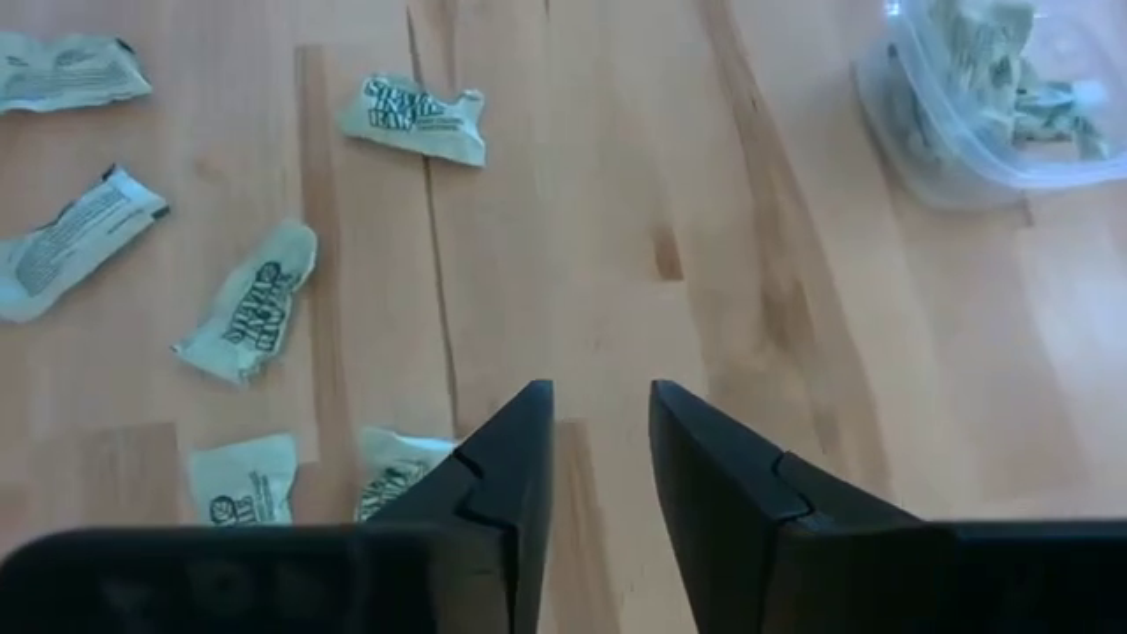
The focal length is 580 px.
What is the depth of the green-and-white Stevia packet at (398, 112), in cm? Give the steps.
Real size ≈ 4.4 cm
Edge pixels: (352, 103), (478, 128)
Size in pixels = √((478 - 352)² + (128 - 103)²) = 128 px
Depth = focal length × real size / size in pixels = 580 × 4.4 / 128 = 19.9 cm
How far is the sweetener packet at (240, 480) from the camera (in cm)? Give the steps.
Real size ≈ 3.2 cm
Edge pixels: (191, 482), (293, 478)
Size in pixels = √((293 - 191)² + (482 - 478)²) = 102 px
Depth = focal length × real size / size in pixels = 580 × 3.2 / 102 = 18.2 cm
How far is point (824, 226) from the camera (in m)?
0.216
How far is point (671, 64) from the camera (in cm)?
22.7
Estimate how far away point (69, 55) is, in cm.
20.3
